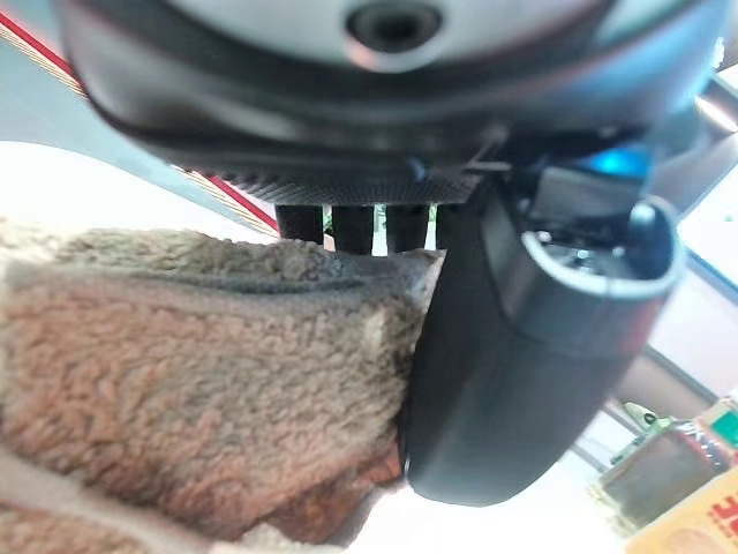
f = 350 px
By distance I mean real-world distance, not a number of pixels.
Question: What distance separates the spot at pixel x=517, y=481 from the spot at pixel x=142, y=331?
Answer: 7.8 cm.

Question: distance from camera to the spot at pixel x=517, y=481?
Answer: 6.8 cm.

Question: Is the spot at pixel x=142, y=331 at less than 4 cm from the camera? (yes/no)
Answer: No.

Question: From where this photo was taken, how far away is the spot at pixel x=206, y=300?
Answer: 7.0 cm.

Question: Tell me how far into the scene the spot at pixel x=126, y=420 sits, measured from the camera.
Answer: 6.9 cm.

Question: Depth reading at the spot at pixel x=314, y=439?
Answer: 7.9 cm.

